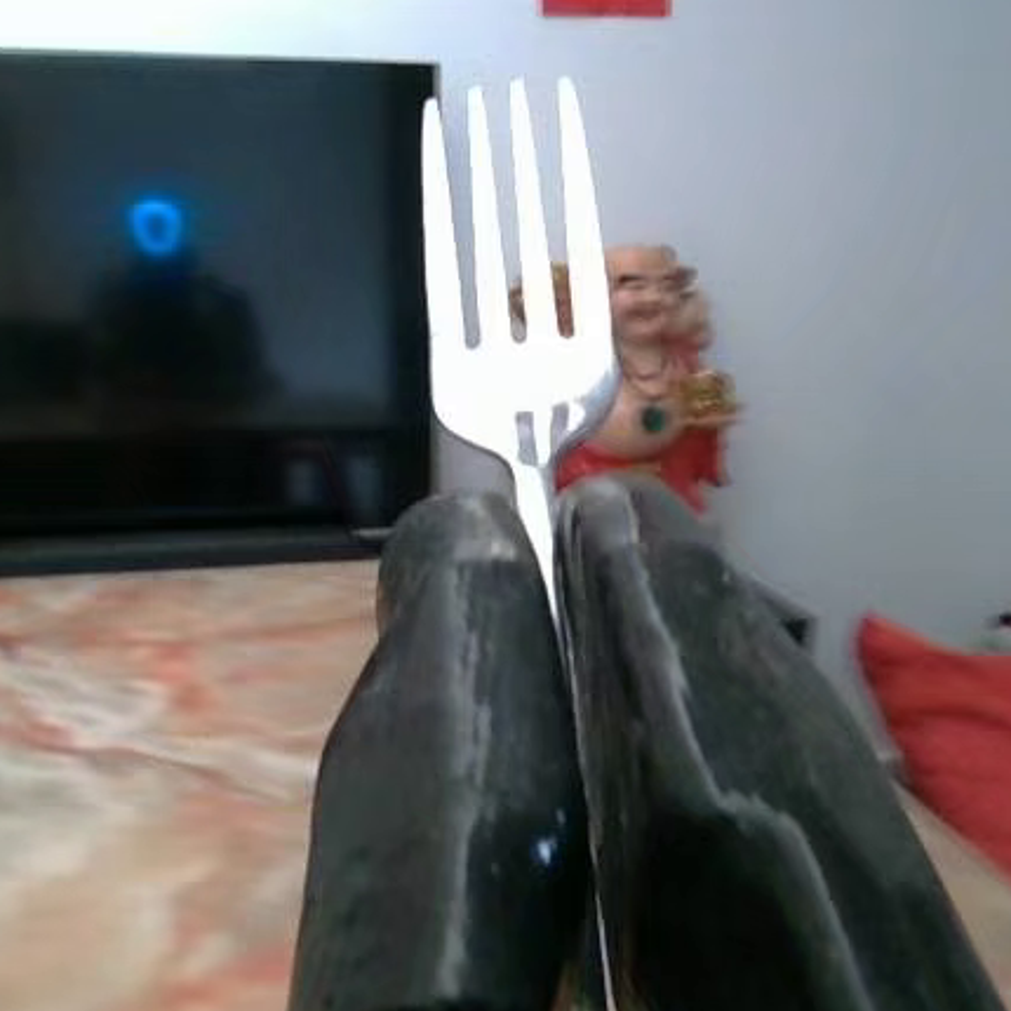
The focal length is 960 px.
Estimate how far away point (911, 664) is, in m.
0.850
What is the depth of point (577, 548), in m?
0.085
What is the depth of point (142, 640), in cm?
70.5
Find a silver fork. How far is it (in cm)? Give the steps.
Position in the image: (525, 400)
Edge pixels: (432, 355), (613, 346)
Span in the image = √((613 − 432)² + (355 − 346)²) = 181 px
True span ≈ 2.2 cm
Distance = focal length × true span ÷ span in the image = 960 × 2.2 ÷ 181 = 11.7 cm
